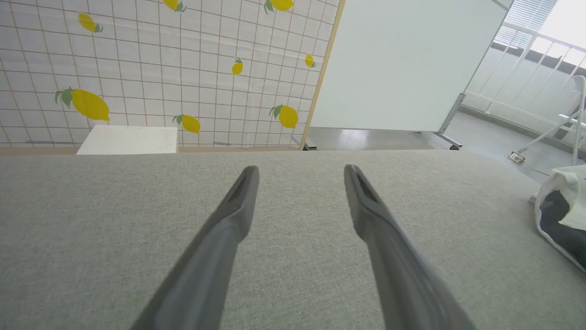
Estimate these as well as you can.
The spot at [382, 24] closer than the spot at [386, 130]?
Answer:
Yes
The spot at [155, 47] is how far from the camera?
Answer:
Around 23.2 inches
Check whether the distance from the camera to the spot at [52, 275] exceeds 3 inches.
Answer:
Yes
